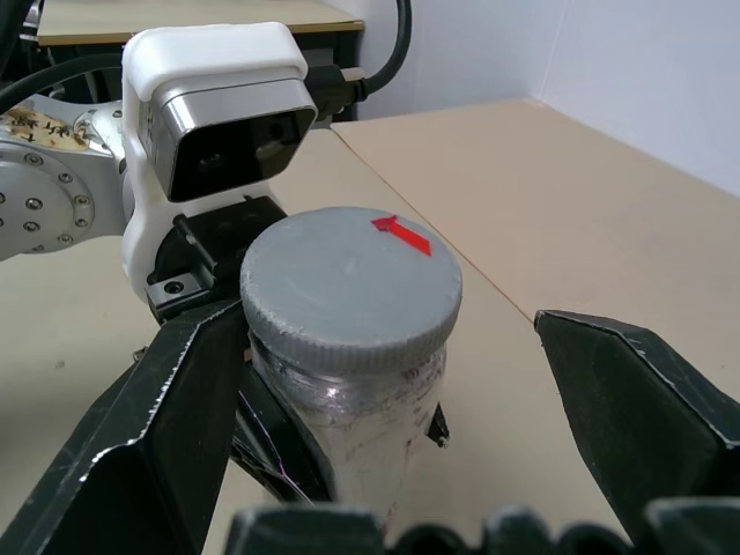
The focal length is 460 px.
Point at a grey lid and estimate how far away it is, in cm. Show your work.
Location: (342, 300)
Endpoints: (242, 291), (460, 291)
Span in pixels = 460 - 242 = 218 px
Actual span ~ 4.3 cm
Depth = focal length * actual span / span in pixels = 460 * 4.3 / 218 = 9.1 cm
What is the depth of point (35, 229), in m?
0.187
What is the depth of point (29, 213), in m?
0.181
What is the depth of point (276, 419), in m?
0.113
